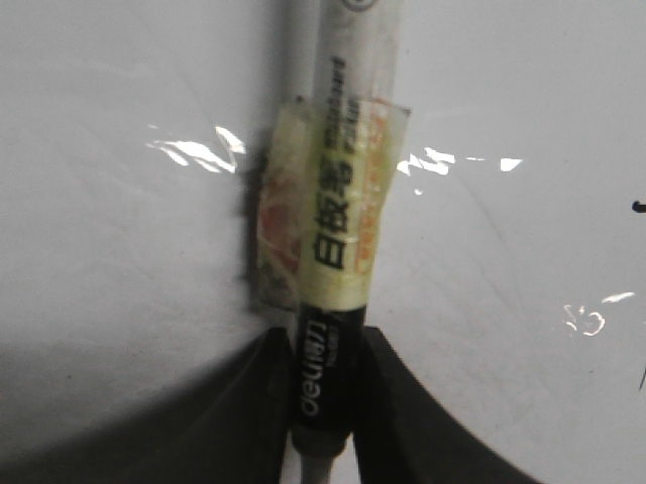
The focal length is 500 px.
Q1. Camera-to-point at (628, 430) range, in centimeters? Return JSON.
A1. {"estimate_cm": 18.4}

Q2. Is the point at (360, 397) farther from the camera than the point at (627, 50)? Return JSON.
A2. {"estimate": false}

Q3. Going by depth from the camera, is the point at (410, 387) the nearer one relative to the point at (488, 221)? Return JSON.
A3. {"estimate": true}

Q4. How far apart, point to point, are the point at (359, 438) and the point at (627, 50), in centimeters? Return JSON.
A4. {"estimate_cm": 12.7}

Q5. dist the point at (488, 221) to the point at (101, 356), in centimeters? Return JSON.
A5. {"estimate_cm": 10.4}

Q6. Say the depth of the point at (101, 356). [centimeters] Return JSON.
A6. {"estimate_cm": 10.7}

